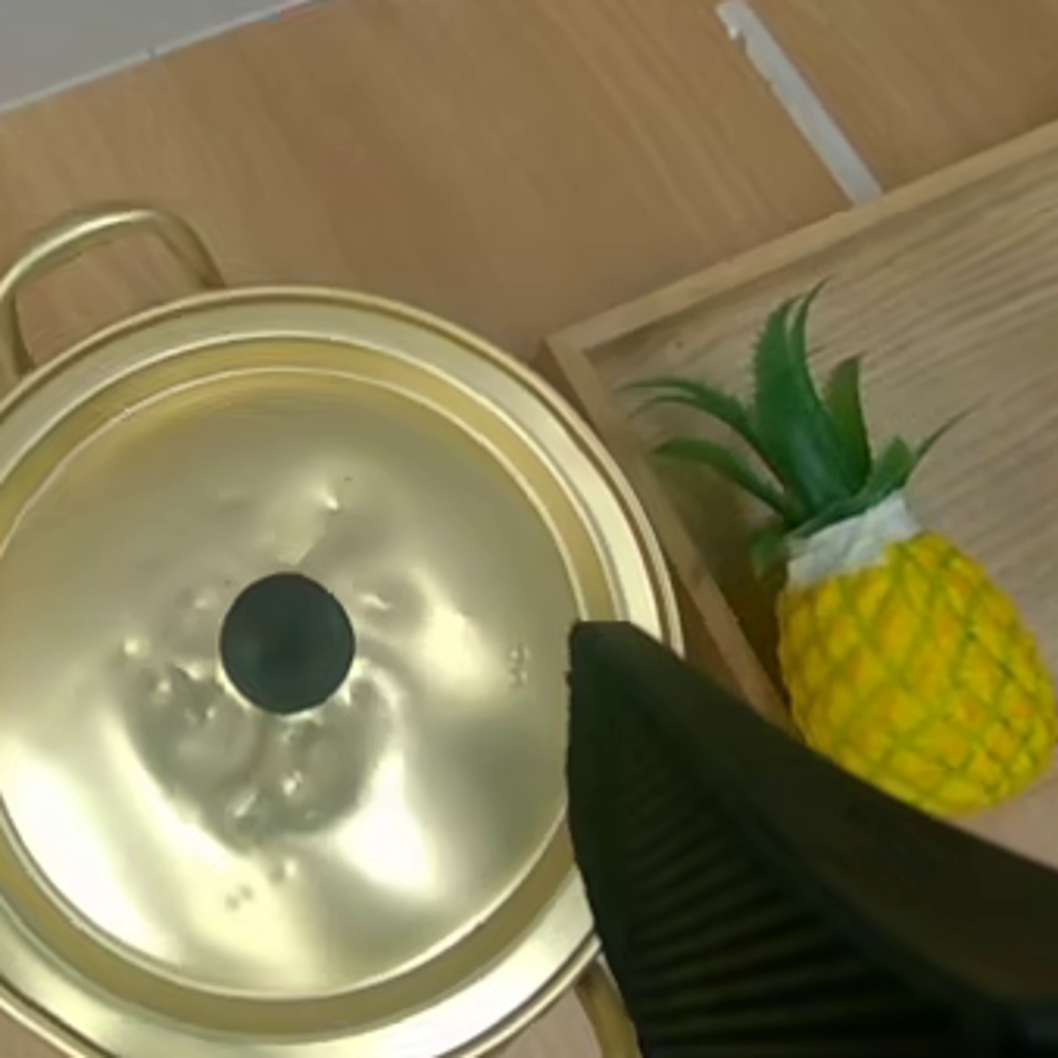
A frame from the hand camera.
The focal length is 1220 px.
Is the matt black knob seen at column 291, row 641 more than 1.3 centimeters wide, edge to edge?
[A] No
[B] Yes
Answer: B
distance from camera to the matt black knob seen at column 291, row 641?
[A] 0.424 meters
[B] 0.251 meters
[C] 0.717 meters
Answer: B
